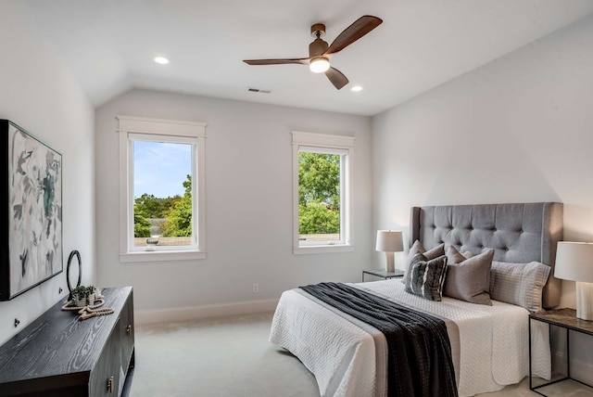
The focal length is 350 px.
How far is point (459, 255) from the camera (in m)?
3.225
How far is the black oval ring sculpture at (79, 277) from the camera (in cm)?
260.7
